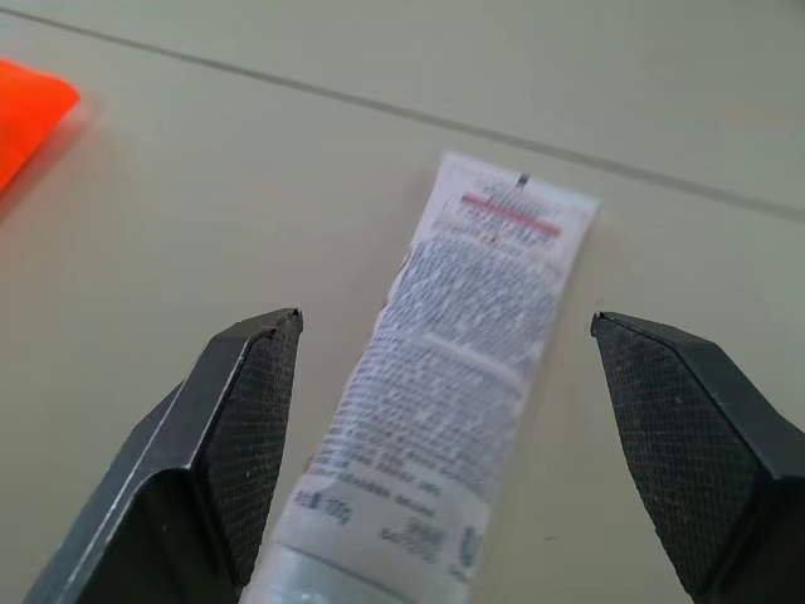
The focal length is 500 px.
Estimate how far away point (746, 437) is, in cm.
6.0
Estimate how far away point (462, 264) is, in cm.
16.0
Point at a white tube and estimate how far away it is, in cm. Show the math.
Position in the image: (458, 389)
Endpoints: (353, 373), (512, 442)
Apparent size = sqrt((512 - 353)^2 + (442 - 373)^2) = 173 px
Actual size: about 4.6 cm
Distance from the camera = focal length * actual size / apparent size = 500 * 4.6 / 173 = 13.3 cm
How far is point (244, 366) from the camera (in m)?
0.071
